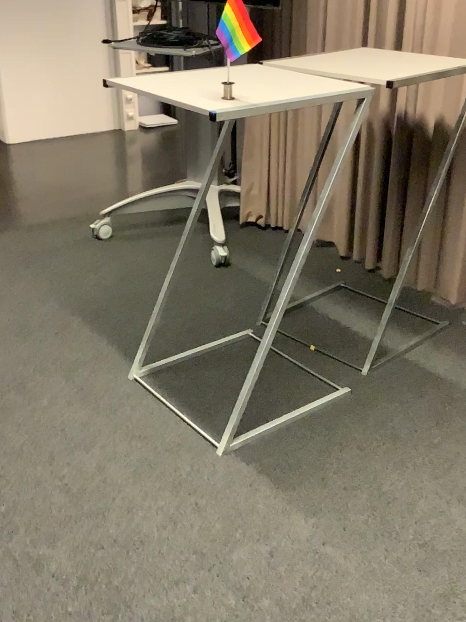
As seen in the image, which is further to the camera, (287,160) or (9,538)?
(287,160)

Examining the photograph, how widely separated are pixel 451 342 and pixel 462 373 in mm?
235

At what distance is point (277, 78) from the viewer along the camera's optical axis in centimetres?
236

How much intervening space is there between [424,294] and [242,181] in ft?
4.52

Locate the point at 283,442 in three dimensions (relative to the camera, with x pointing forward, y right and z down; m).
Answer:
(2.42, 0.17, 0.43)

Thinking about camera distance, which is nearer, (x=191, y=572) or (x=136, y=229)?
(x=191, y=572)

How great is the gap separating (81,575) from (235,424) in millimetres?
761

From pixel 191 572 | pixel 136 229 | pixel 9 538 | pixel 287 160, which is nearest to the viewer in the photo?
pixel 191 572

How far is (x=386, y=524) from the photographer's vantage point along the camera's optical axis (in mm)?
2071

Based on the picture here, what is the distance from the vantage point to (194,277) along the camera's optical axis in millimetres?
3604

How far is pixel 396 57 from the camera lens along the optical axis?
271 cm

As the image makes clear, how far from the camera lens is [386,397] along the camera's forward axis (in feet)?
8.75

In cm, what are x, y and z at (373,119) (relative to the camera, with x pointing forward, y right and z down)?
(330, 64, -87)

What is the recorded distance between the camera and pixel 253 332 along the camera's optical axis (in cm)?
287

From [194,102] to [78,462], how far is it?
1.17m

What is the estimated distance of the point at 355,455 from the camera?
2360 mm

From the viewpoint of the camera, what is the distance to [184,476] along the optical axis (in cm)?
228

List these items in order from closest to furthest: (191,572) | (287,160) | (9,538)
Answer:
(191,572), (9,538), (287,160)

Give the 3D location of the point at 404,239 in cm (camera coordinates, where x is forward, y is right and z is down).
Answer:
(279, 66, -27)

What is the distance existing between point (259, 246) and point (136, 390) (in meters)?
1.58

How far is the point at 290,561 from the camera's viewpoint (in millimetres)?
1945

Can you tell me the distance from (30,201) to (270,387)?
2616 millimetres

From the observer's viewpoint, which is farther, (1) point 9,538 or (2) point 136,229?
(2) point 136,229
